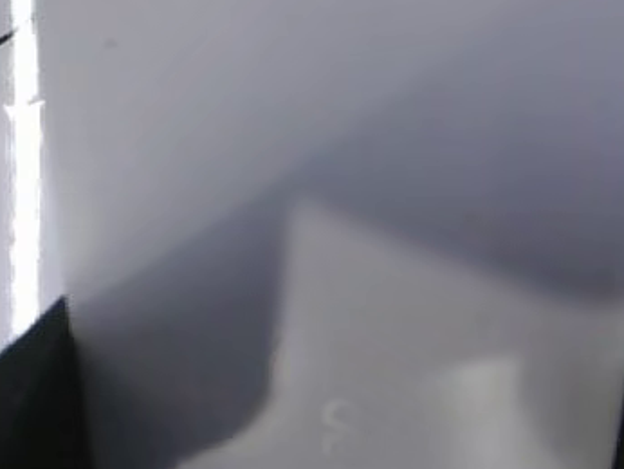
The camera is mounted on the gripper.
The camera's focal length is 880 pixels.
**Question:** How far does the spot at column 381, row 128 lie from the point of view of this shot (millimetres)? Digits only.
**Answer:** 85

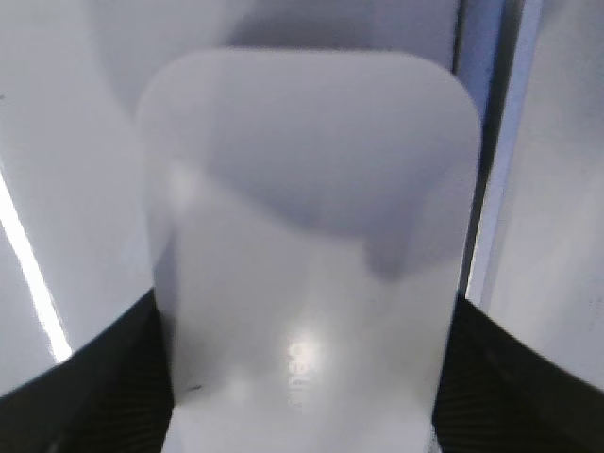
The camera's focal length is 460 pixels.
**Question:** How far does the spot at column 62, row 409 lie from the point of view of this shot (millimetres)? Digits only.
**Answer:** 67

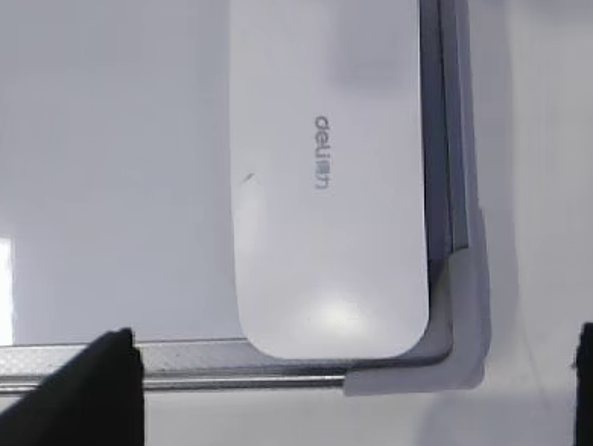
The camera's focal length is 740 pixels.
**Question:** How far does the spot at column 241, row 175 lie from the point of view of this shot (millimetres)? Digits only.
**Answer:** 229

